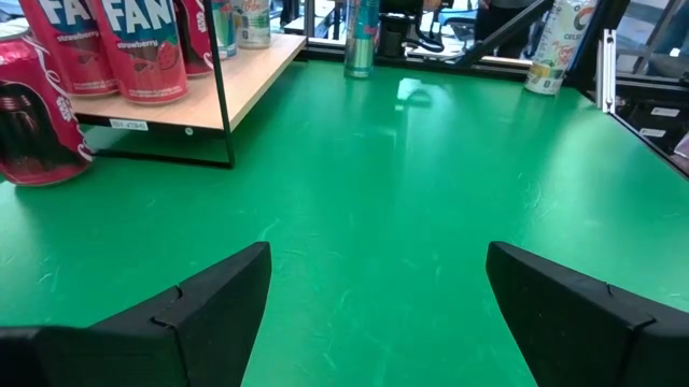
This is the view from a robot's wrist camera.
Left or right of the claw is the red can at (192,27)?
left
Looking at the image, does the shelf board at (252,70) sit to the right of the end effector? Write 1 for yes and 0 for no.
0
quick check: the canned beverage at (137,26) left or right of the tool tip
left
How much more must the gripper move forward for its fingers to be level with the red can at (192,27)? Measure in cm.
35.1 centimeters
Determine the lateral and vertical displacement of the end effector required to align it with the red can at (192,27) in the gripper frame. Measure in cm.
left 19.4 centimeters; up 10.4 centimeters
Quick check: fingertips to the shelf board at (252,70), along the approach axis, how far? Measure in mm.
410 millimeters
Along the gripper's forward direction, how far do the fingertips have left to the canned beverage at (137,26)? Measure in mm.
240 millimeters
